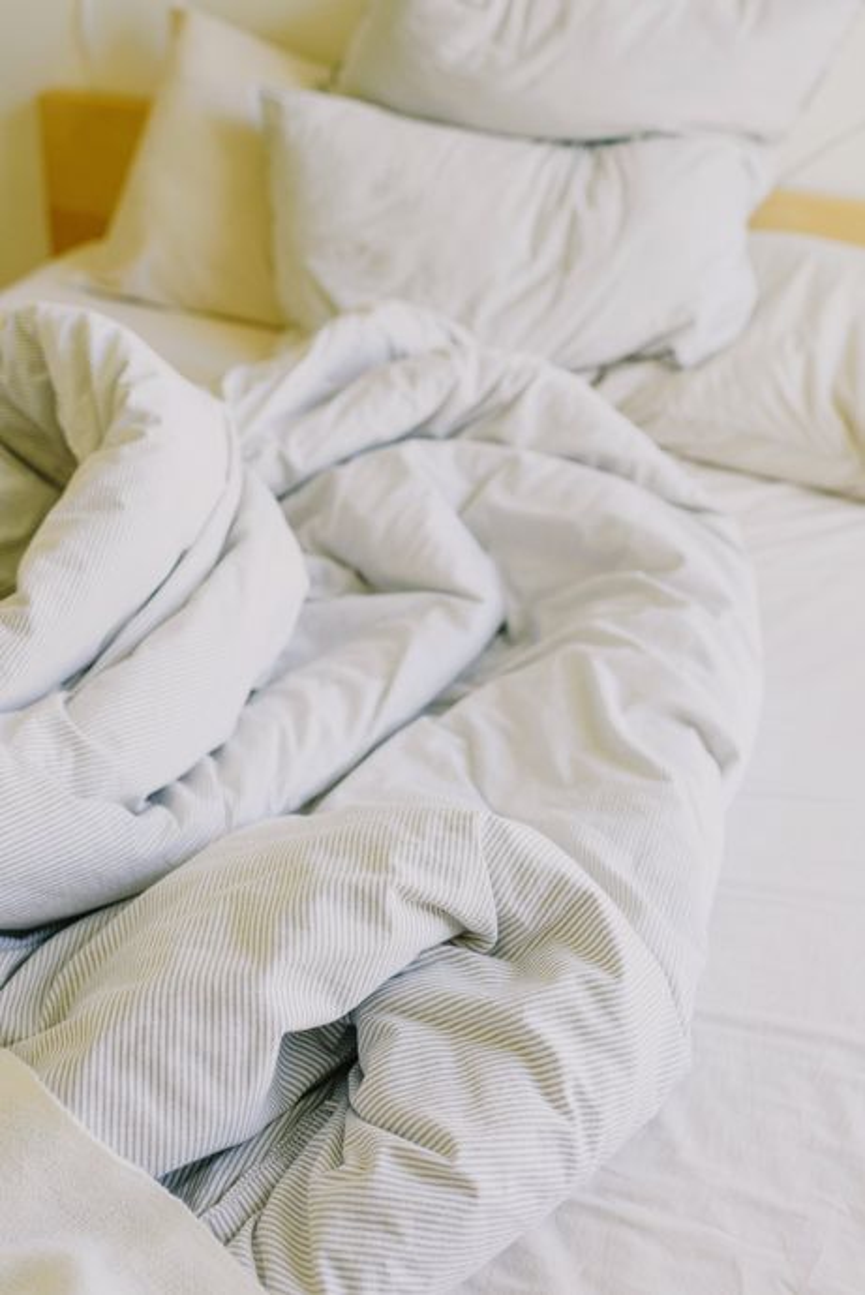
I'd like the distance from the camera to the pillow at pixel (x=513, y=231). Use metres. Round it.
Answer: 3.03
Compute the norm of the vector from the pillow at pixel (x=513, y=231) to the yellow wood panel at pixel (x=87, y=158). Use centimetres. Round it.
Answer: 105
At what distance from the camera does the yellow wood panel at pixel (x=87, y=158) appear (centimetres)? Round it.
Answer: 378
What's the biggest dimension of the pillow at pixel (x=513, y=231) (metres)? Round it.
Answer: 0.64
